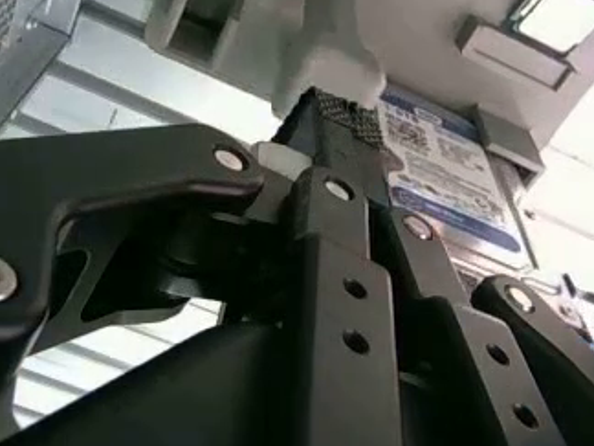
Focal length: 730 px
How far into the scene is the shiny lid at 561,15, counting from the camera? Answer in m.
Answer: 0.34 metres.
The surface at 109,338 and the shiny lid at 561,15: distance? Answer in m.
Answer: 0.35 metres.
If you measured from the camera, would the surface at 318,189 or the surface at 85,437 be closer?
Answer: The surface at 85,437.
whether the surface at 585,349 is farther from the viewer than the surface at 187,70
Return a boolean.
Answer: False
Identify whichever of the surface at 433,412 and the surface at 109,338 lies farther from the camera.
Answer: The surface at 109,338.
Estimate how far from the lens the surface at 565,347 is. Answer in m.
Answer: 0.11 metres.
